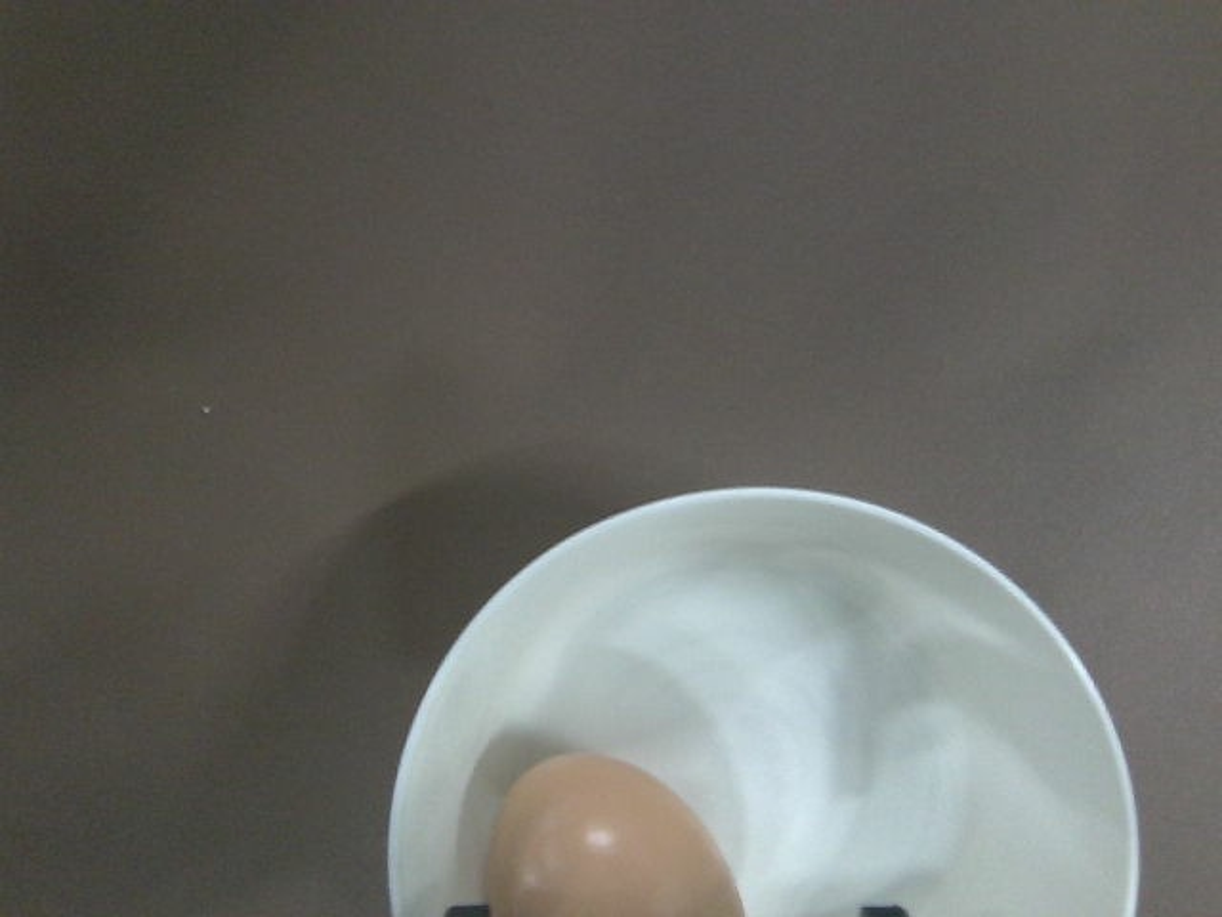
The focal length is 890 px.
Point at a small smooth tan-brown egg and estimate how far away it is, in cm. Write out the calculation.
Position in the image: (592, 839)
Edges: (493, 835), (709, 835)
Size in pixels = 709 - 493 = 216 px
True size ≈ 4.1 cm
Distance = focal length × true size / size in pixels = 890 × 4.1 / 216 = 16.9 cm
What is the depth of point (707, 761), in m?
0.185
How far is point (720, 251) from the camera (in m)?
0.190
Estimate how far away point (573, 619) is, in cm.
18.0
